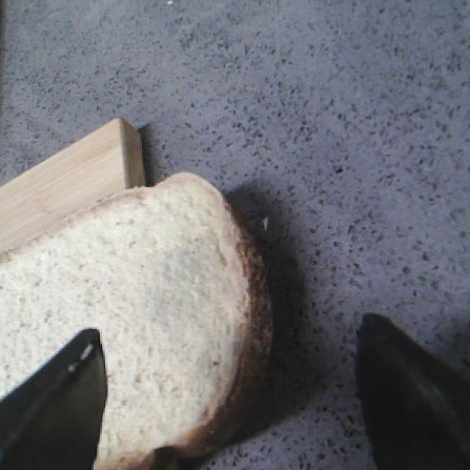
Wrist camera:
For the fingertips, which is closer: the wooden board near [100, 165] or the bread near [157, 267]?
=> the bread
